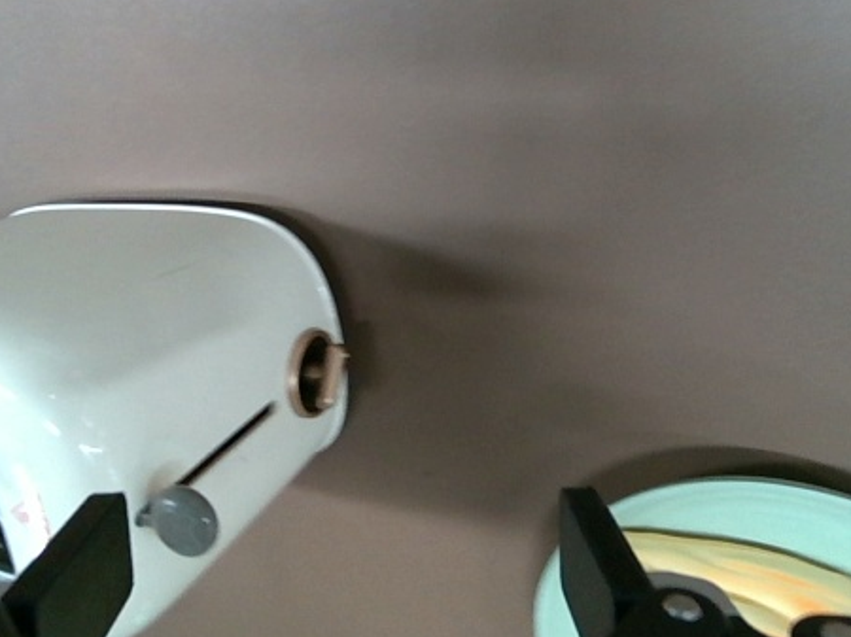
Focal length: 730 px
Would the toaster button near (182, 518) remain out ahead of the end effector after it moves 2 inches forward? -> yep
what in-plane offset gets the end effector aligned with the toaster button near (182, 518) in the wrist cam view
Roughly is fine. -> left 2 inches; down 2 inches
